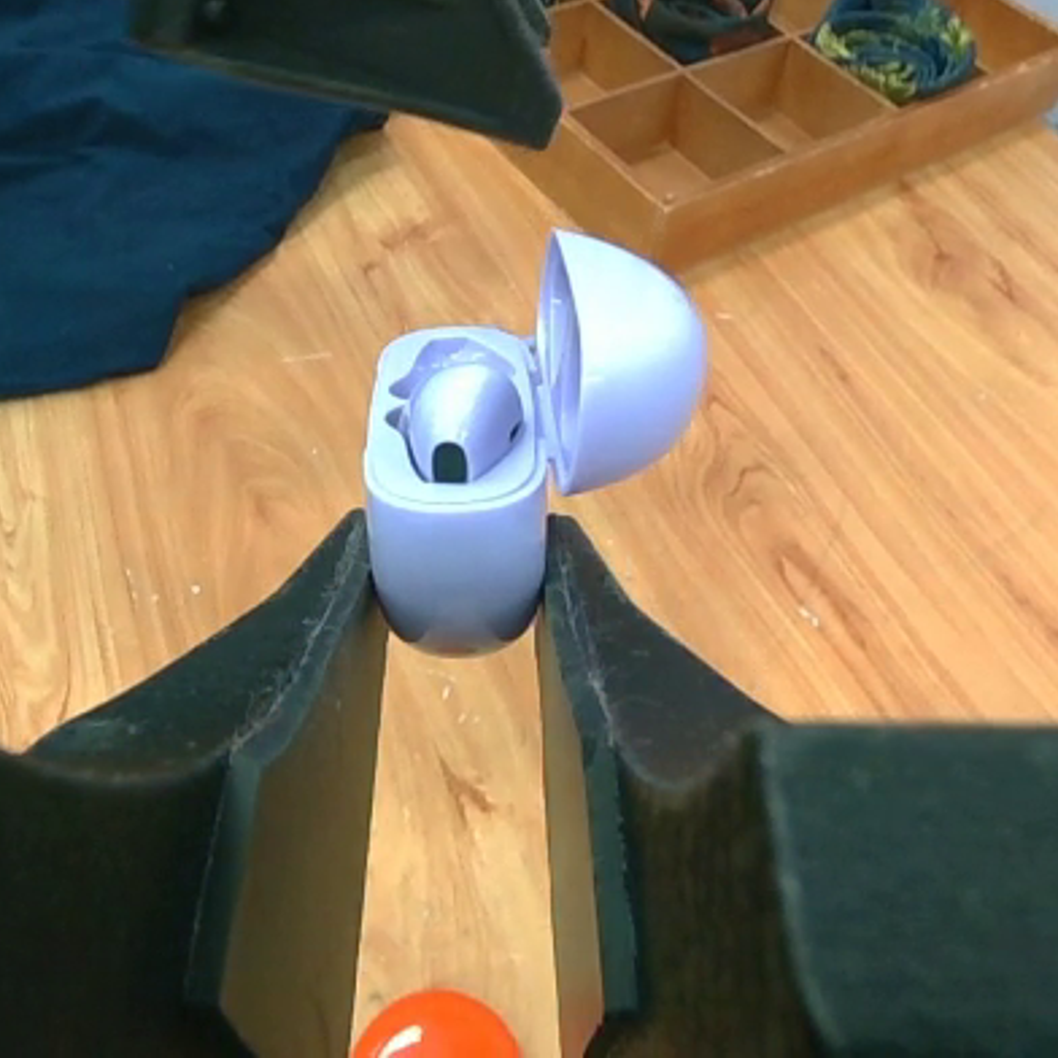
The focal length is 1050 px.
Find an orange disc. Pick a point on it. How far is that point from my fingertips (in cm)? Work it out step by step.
Where the fingertips would meet: pixel (464, 541), depth ≈ 14.9 cm
Orange disc: pixel (454, 1018), depth ≈ 28.5 cm
Forward = object depth − fingertip depth = 28.5 − 14.9 = 13.6 cm
Right of the fingertips ≈ -0.9 cm
Down from the fingertips ≈ 14.9 cm
Total distance = √(forward² + right² + down²) = √(13.6² + (-0.9)² + 14.9²) = 20.2 cm
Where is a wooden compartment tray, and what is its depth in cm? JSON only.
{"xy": [676, 160], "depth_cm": 58.7}
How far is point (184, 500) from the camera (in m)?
0.409
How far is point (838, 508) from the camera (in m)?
0.439
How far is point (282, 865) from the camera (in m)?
0.075
